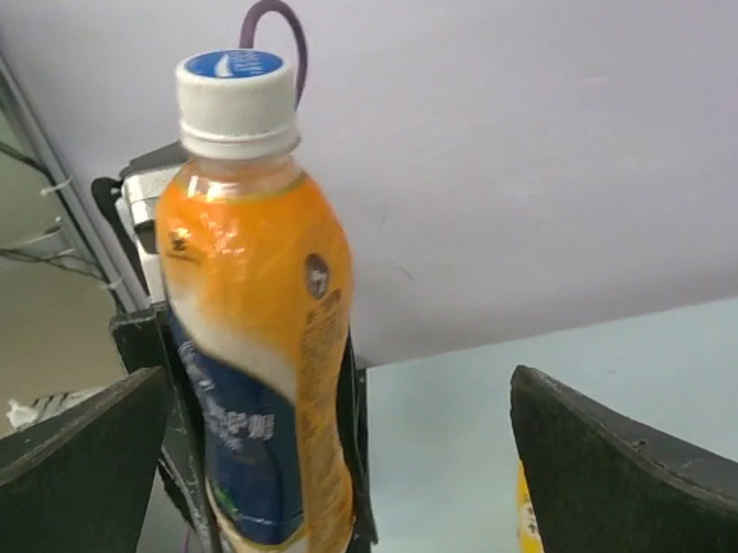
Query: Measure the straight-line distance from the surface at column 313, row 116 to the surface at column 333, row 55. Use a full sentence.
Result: The estimated distance from the surface at column 333, row 55 to the surface at column 313, row 116 is 7.8 cm.
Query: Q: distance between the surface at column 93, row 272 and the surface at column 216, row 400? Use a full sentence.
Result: Measured point to point, the surface at column 93, row 272 and the surface at column 216, row 400 are 75.3 cm apart.
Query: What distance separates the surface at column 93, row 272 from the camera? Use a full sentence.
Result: The distance from the camera to the surface at column 93, row 272 is 84.6 cm.
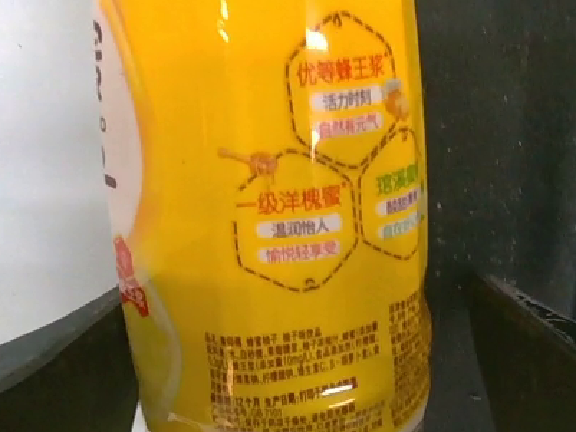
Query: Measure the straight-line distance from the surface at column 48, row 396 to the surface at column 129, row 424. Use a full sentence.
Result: The estimated distance from the surface at column 129, row 424 to the surface at column 48, row 396 is 4.3 cm.
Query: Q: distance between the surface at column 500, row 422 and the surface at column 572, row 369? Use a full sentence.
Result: Measured point to point, the surface at column 500, row 422 and the surface at column 572, row 369 are 4.1 cm apart.
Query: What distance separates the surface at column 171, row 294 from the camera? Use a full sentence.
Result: The distance from the camera to the surface at column 171, row 294 is 9.7 cm.
